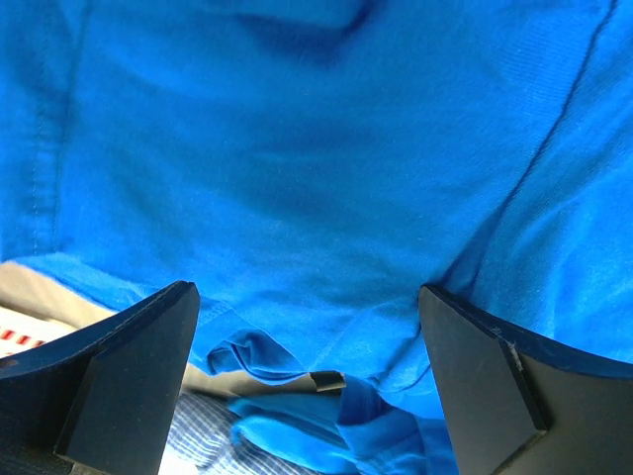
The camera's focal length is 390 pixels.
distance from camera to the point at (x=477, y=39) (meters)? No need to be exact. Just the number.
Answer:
0.08
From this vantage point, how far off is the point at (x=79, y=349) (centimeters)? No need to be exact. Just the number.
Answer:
8
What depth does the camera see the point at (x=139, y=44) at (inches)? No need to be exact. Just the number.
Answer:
4
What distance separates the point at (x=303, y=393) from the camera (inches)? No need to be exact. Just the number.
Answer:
11
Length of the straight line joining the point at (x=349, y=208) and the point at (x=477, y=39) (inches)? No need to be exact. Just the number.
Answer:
2
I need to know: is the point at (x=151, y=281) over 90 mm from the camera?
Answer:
Yes.
